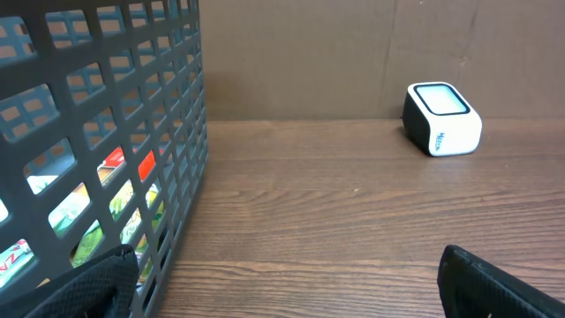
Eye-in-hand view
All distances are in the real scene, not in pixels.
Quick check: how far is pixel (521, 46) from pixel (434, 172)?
Straight line: 0.335 meters.
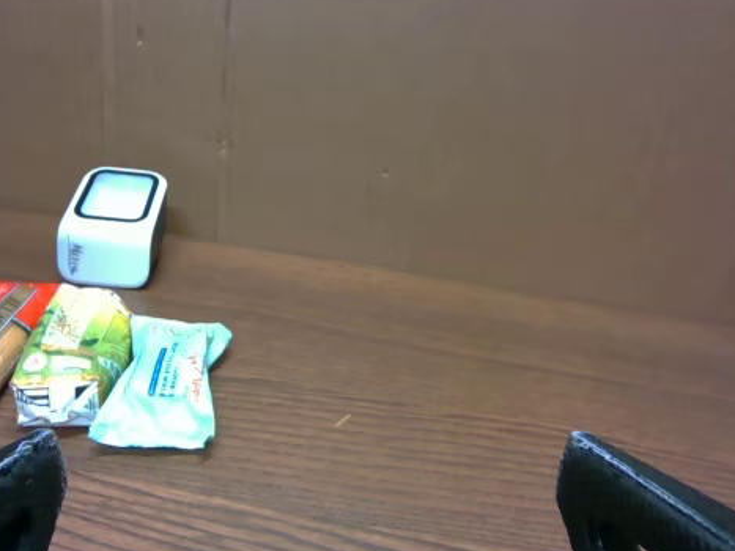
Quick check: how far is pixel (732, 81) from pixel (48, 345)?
Straight line: 0.675 meters.
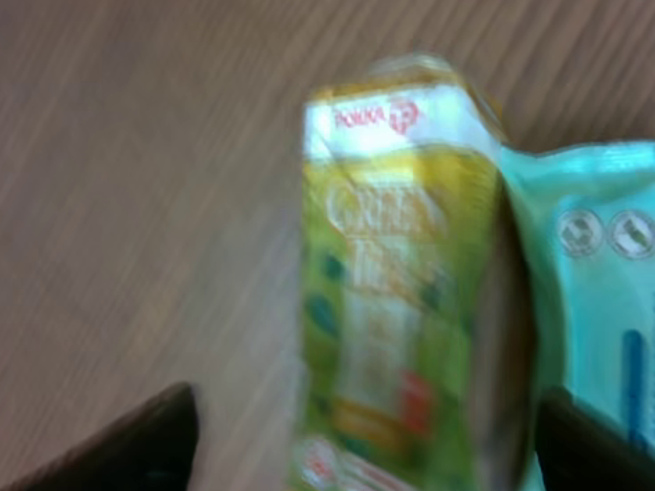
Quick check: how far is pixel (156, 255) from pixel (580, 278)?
Straight line: 0.157 meters.
